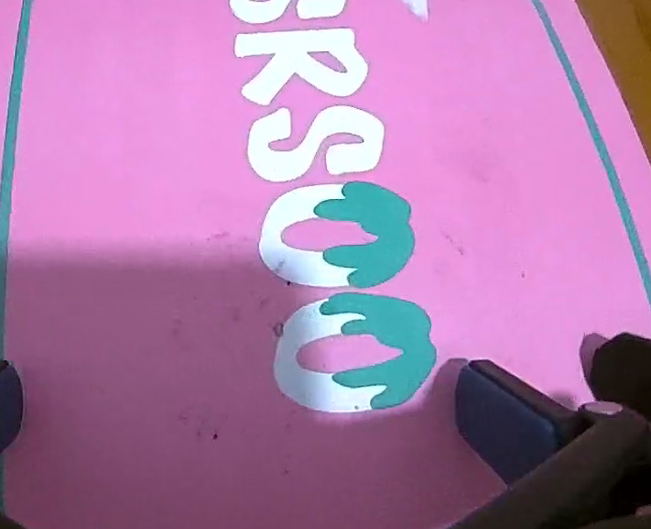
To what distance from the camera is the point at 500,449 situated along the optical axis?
118 mm

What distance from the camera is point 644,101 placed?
34.9 cm

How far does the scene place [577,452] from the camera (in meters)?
0.086

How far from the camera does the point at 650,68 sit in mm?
361

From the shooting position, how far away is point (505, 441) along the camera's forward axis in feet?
0.381

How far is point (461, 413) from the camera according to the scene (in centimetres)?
13.3

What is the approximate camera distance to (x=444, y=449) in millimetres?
139
